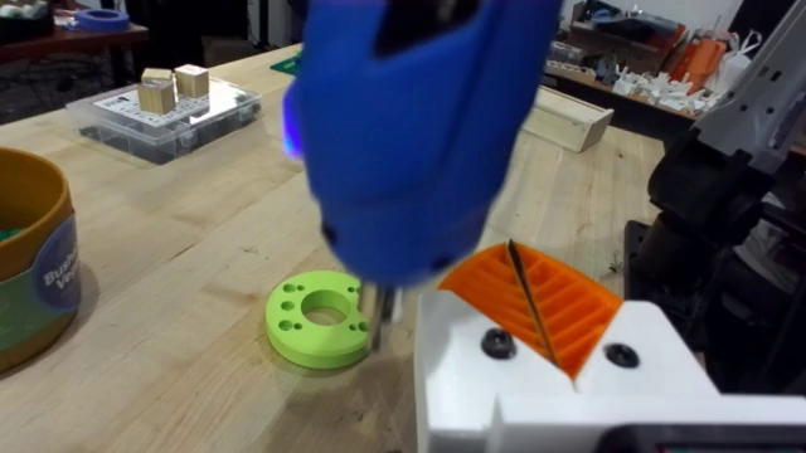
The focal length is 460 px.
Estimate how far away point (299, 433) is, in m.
0.291
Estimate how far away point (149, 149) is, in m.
0.526
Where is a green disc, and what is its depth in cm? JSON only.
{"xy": [319, 320], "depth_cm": 36.6}
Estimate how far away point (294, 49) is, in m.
0.993
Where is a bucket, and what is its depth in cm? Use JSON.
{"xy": [30, 263], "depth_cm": 27.2}
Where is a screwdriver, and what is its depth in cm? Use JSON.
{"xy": [416, 126], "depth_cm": 7.2}
